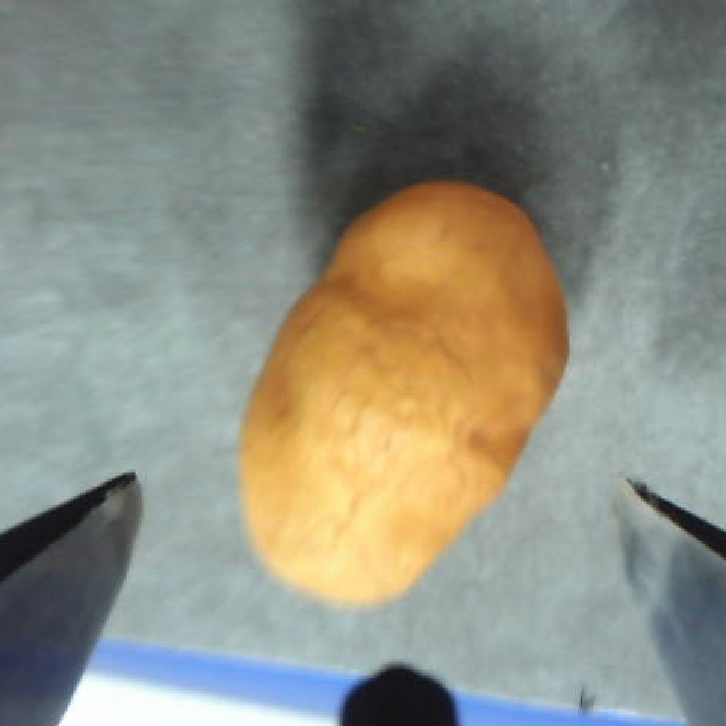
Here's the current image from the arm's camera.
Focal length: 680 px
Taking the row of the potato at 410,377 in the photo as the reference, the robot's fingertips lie below it.
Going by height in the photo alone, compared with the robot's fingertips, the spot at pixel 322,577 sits lower.
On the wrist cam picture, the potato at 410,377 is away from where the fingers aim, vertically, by 2.7 cm up.
